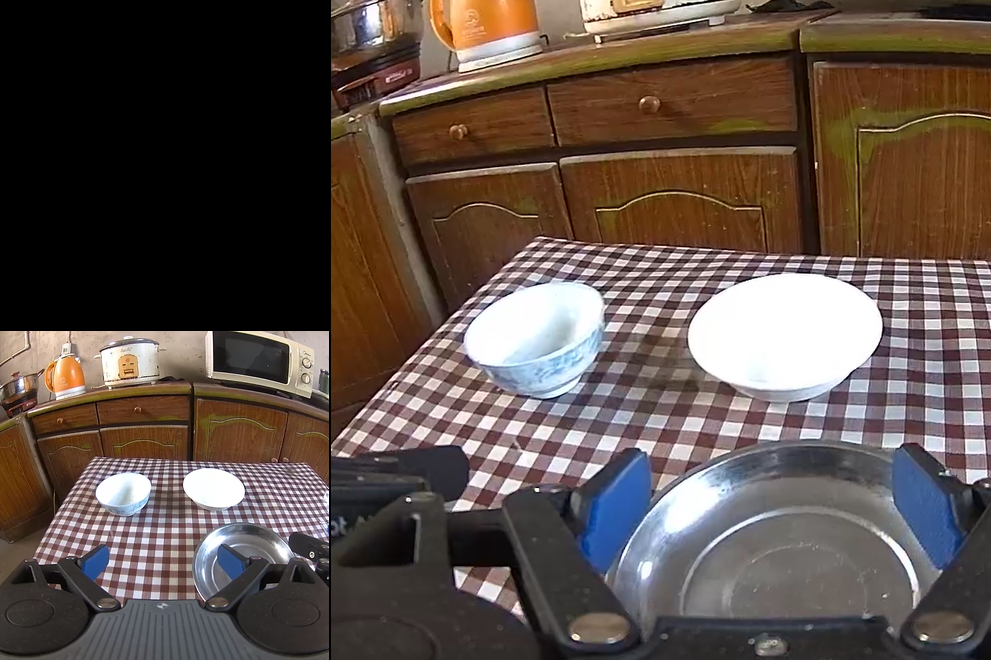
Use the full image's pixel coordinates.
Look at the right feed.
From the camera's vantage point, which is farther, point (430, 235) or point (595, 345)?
point (430, 235)

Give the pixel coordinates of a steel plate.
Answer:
(769, 541)

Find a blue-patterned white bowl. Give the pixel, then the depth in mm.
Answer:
(536, 338), 562 mm

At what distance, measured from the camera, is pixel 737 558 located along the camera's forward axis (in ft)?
1.134

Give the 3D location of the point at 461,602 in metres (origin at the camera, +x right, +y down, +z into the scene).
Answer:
(-0.025, 0.032, 0.061)

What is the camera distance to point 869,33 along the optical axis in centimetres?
58.1

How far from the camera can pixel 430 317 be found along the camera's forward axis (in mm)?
1198

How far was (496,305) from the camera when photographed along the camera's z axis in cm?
55.3

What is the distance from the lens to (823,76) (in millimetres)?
638

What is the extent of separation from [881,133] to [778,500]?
0.482 meters

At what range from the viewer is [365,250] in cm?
106.6

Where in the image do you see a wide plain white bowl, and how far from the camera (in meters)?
(785, 336), 0.502 meters

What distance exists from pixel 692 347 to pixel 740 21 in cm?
61.1

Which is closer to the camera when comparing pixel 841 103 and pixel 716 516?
pixel 716 516

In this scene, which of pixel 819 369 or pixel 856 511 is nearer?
pixel 856 511

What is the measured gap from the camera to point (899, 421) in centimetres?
41.5

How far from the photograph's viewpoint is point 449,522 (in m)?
0.087

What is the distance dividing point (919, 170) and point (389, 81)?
1.084 m

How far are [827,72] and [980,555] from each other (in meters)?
0.679

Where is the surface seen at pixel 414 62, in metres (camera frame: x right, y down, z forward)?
(-0.589, -0.591, 1.159)
